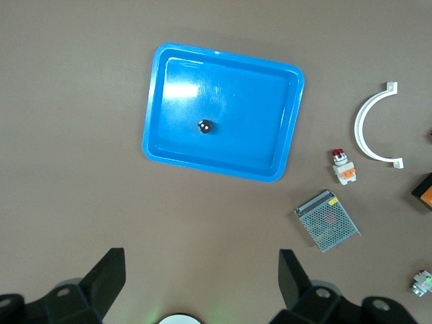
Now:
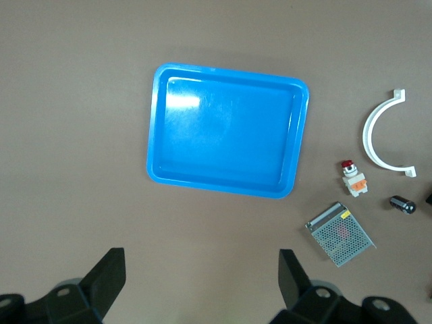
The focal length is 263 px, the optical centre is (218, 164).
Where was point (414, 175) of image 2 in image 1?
[401, 166]
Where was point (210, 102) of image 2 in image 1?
[208, 85]
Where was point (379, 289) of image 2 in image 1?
[362, 276]
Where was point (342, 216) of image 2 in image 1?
[330, 202]
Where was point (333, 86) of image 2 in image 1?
[329, 75]
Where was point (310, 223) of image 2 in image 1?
[299, 209]
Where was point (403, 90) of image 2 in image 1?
[395, 83]
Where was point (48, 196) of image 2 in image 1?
[45, 169]
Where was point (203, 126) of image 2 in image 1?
[200, 108]
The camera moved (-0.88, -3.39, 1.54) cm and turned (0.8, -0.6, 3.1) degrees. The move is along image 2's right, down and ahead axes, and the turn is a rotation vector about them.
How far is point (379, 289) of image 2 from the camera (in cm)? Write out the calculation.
Match in image 1: (362, 276)
Lens distortion: small
Without the rotation = (362, 276) rotated by (-0.8, 0.6, -3.1) degrees = (372, 273)
Disparity in y = 273 − 289 = -16 px
Pixels from centre = 273 − 164 = 109 px
Depth = (focal length × move down − pixels from centre × move ahead) ÷ disparity = (263 × (-3.39) − 109 × 1.54) ÷ (-16) = (-891.57 − 167.86) ÷ (-16) = -1059.43 ÷ (-16) = 66.2 cm
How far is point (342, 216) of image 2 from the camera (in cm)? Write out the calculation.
Match in image 1: (330, 202)
Lens distortion: small
Without the rotation = (330, 202) rotated by (-0.8, 0.6, -3.1) degrees = (335, 200)
Disparity in y = 200 − 216 = -16 px
Pixels from centre = 200 − 164 = 36 px
Depth = (focal length × move down − pixels from centre × move ahead) ÷ disparity = (263 × (-3.39) − 36 × 1.54) ÷ (-16) = (-891.57 − 55.44) ÷ (-16) = -947.01 ÷ (-16) = 59.2 cm
